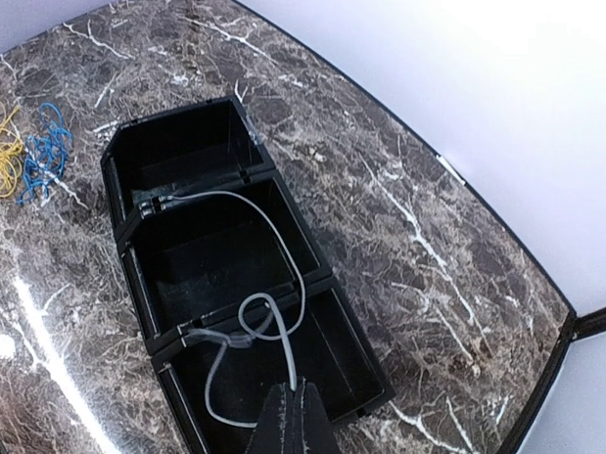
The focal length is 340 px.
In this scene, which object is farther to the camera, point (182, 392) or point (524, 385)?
point (524, 385)

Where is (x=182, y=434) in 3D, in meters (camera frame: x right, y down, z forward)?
(-0.103, 0.181, 0.240)

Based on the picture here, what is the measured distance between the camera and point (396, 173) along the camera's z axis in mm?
466

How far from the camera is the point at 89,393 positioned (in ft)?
0.86

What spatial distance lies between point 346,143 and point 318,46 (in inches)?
10.12

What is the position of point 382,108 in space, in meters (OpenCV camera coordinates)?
(0.140, -0.208, 0.554)

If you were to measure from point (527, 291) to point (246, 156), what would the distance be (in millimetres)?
443

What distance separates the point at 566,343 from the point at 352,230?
0.42 m

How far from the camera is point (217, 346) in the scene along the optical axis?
0.31 meters

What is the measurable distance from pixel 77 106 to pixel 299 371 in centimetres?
49.3

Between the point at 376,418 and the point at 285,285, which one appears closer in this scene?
the point at 285,285

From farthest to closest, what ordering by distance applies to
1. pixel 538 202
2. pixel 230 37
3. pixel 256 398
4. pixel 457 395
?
pixel 230 37 > pixel 538 202 > pixel 457 395 > pixel 256 398

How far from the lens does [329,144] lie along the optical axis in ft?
1.53

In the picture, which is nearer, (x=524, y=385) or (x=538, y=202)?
(x=524, y=385)

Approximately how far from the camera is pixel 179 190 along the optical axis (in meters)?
0.30

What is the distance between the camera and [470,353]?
362mm

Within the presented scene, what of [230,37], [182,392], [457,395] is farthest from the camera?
[230,37]

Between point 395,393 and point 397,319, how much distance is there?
4.90 inches

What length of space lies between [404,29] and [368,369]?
47.3 cm

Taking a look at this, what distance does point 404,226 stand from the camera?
1.402 ft

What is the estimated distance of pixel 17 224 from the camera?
1.044ft

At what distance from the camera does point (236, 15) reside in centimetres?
60.1

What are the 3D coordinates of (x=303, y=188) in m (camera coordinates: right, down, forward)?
(0.001, -0.049, 0.423)
